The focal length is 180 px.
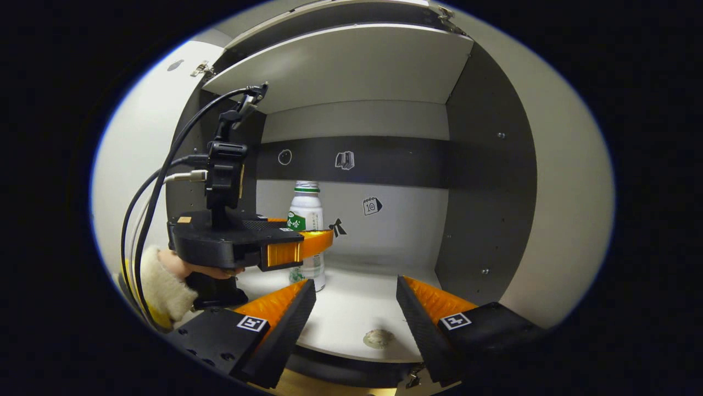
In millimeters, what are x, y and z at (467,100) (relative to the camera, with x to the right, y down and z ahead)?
(175, -176, 180)

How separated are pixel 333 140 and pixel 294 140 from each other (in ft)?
0.342

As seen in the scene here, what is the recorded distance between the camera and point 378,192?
35.6 cm

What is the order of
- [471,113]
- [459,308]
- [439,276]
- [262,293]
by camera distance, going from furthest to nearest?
[439,276]
[262,293]
[471,113]
[459,308]

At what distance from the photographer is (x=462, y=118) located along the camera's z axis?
0.215 meters

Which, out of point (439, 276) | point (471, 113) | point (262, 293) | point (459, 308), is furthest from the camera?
point (439, 276)

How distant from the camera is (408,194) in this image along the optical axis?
1.118 ft

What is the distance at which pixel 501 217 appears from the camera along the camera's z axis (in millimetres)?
123

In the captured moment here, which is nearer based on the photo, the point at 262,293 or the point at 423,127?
the point at 262,293

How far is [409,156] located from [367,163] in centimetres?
8.8

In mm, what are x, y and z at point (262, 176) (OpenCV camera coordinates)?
(-242, -80, 423)

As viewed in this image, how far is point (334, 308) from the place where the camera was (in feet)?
0.726

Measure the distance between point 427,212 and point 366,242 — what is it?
0.150m

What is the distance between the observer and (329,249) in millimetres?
401

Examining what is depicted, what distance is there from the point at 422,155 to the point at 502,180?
217mm

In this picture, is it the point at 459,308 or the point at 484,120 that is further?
the point at 484,120

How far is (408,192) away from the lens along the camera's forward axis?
0.340 m

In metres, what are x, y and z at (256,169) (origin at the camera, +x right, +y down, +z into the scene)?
(-0.265, -0.104, 0.424)

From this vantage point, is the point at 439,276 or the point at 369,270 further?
the point at 369,270

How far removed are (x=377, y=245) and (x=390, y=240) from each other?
3.3cm

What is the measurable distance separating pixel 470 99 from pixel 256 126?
1.619 ft

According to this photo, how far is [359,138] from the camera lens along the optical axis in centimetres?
35.1

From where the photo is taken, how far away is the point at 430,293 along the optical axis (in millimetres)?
103
